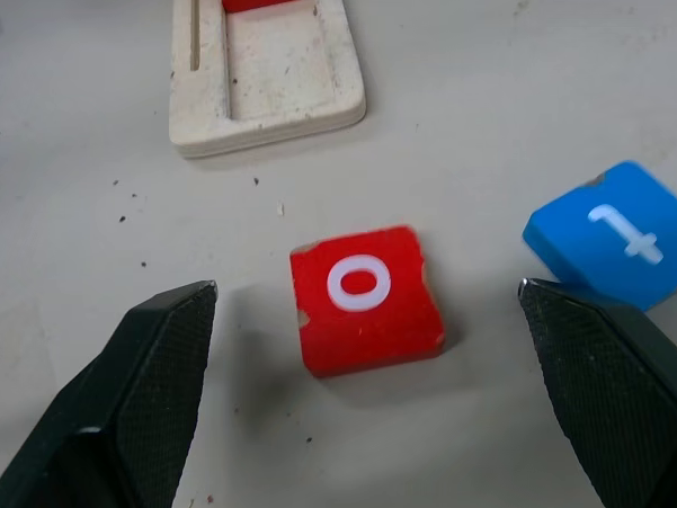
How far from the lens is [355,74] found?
0.144 m

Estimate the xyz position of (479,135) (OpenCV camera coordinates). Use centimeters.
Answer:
(4.2, -3.6, 13.4)

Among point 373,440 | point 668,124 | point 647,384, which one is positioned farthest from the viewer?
point 668,124

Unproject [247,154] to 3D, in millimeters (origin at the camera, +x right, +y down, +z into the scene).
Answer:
(-30, -32, 144)

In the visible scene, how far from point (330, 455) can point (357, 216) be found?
63 mm

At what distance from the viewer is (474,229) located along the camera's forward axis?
0.121 m

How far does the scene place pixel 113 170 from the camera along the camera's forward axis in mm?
148

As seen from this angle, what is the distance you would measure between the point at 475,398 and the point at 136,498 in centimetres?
7.2

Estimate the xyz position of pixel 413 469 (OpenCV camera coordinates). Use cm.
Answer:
(1.6, 4.7, 9.7)

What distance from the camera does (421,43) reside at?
0.154m

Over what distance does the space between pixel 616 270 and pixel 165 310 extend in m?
0.099

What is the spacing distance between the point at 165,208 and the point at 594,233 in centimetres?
12.1

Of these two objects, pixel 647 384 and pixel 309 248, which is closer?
pixel 647 384

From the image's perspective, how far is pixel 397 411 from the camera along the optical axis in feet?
0.337

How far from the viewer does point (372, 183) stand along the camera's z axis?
0.435 feet

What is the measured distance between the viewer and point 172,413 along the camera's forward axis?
0.073 m

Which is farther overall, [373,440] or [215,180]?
[215,180]

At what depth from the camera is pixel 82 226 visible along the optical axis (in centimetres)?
13.9

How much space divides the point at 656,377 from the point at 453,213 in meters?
0.070

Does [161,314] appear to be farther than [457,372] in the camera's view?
No

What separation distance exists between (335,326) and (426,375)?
0.025 metres

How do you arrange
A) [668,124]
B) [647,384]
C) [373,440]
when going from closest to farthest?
1. [647,384]
2. [373,440]
3. [668,124]

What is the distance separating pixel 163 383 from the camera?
6.9 centimetres
